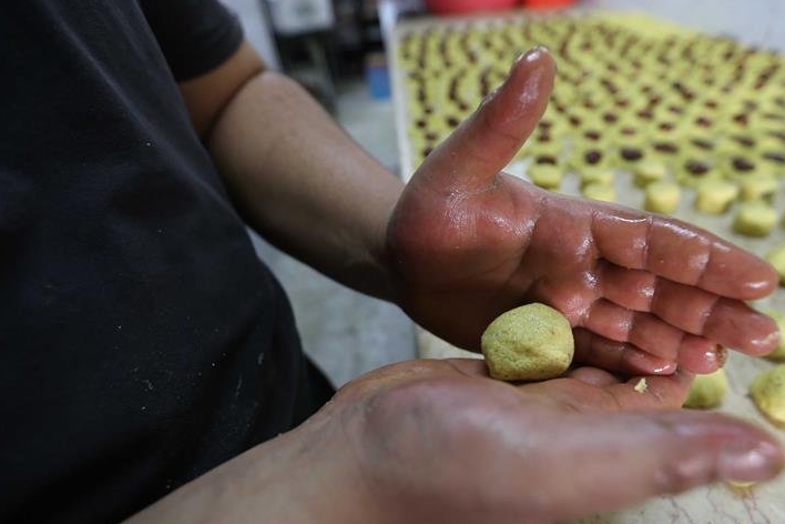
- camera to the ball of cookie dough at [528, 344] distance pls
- roughly 256 mm
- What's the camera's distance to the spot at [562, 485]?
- roughly 177 mm
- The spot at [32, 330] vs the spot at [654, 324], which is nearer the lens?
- the spot at [32, 330]
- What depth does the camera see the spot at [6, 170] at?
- roughly 211 mm
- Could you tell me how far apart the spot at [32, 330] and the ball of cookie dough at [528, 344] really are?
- roughly 189 mm
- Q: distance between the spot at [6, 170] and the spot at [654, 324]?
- roughly 269 mm
